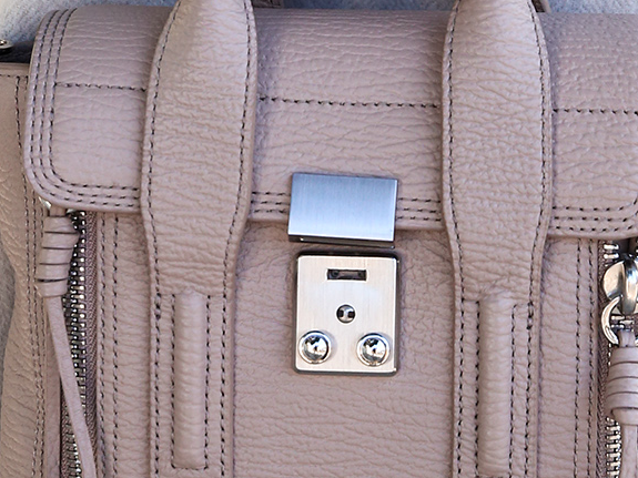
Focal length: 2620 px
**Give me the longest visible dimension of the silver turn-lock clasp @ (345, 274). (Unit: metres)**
About 0.054 m

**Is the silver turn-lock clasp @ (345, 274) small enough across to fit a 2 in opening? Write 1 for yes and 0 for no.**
1

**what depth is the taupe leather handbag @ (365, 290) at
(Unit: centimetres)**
About 72.1 cm

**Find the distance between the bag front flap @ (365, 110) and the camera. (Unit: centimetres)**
About 71.8 cm

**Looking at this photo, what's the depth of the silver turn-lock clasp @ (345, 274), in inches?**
About 28.4 in

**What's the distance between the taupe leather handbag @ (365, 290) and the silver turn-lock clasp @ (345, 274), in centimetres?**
About 0.7 cm

